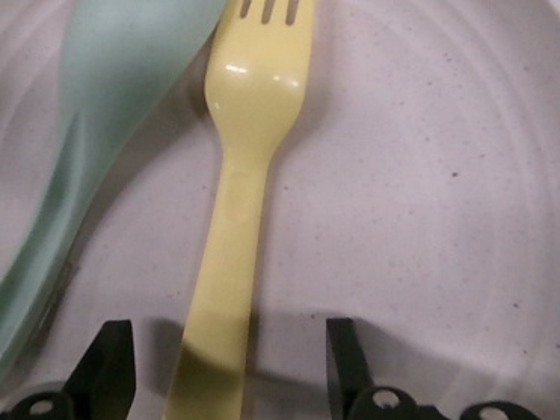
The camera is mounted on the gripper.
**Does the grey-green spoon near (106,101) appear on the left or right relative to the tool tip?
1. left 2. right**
1. left

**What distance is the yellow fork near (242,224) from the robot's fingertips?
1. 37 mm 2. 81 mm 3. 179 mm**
1. 37 mm

